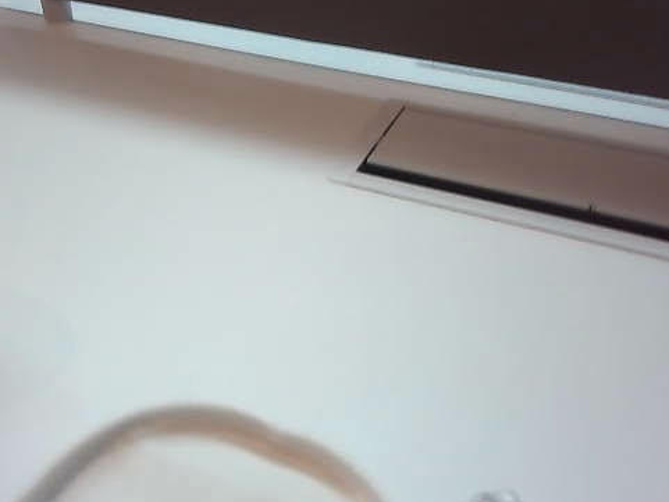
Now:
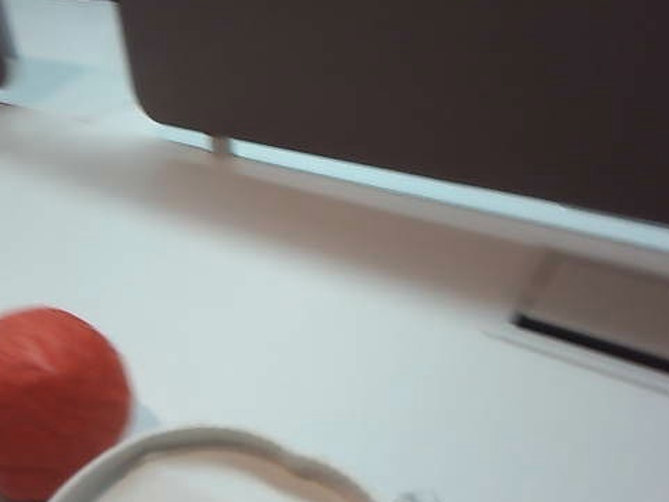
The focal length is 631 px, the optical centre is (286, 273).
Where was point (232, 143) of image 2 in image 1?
[72, 7]
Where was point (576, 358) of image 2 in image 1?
[416, 197]
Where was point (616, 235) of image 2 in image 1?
[462, 86]
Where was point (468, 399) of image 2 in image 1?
[311, 241]
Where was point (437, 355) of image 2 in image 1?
[284, 204]
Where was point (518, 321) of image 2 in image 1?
[361, 168]
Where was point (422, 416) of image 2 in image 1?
[266, 260]
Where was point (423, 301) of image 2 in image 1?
[272, 155]
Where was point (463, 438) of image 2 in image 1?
[305, 276]
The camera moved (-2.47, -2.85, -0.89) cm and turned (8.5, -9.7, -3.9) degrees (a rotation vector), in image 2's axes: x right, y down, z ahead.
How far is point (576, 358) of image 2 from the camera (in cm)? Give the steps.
Same point in image 1: (416, 197)
Lens distortion: small
Corrected for the turn = (416, 197) rotated by (-8.5, 9.7, 3.9) degrees = (533, 303)
Parallax in y = 303 - 358 = -55 px
Pixels from centre = 303 - 273 = 30 px
Depth = (focal length * move down - pixels from centre * move ahead) / parallax = (631 * (-2.85) - 30 * (-0.89)) / (-55) = (-1798.35 - (-26.7)) / (-55) = -1771.65 / (-55) = 32.2 cm
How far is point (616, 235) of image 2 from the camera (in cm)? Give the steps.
Same point in image 1: (462, 86)
Lens distortion: small
Corrected for the turn = (462, 86) rotated by (-8.5, 9.7, 3.9) degrees = (586, 192)
Parallax in y = 192 - 235 = -43 px
Pixels from centre = 192 - 273 = -81 px
Depth = (focal length * move down - pixels from centre * move ahead) / parallax = (631 * (-2.85) - (-81) * (-0.89)) / (-43) = (-1798.35 - 72.09) / (-43) = -1870.44 / (-43) = 43.5 cm
